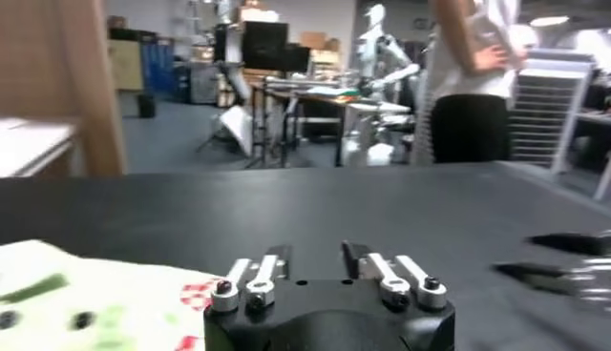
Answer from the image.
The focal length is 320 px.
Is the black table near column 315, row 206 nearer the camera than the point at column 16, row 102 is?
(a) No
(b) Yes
(b)
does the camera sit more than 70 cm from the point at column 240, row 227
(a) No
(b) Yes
(a)
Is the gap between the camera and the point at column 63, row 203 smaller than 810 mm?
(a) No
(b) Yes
(b)
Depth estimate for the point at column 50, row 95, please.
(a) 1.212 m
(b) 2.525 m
(a)
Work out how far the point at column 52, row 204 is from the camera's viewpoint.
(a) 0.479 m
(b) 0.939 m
(a)
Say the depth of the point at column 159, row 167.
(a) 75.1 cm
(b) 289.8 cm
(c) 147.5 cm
(b)
